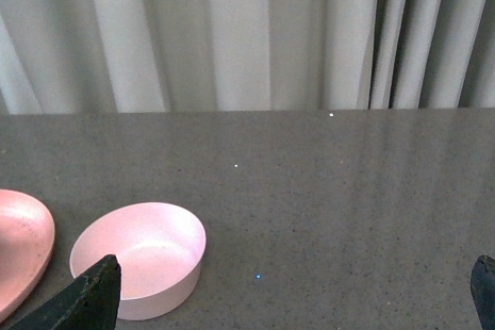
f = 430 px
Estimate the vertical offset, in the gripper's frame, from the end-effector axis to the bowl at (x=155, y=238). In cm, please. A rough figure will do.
Down by 22 centimeters.
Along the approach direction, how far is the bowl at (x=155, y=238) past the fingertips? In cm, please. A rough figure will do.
28 centimeters.
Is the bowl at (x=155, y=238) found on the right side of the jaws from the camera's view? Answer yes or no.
No.
